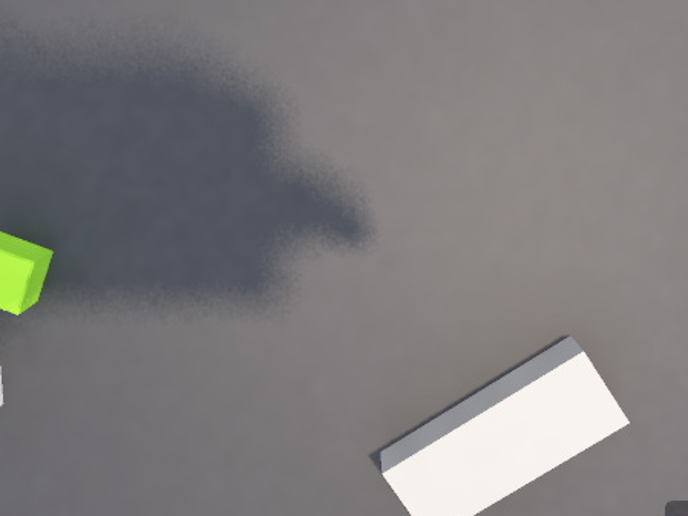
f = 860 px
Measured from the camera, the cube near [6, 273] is 0.30 m away.
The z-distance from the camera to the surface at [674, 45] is 0.31 m.
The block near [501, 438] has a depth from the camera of 0.32 m.
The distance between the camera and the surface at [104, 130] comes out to 0.31 m.
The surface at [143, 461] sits 0.34 m from the camera.
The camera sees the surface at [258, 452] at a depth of 0.34 m.
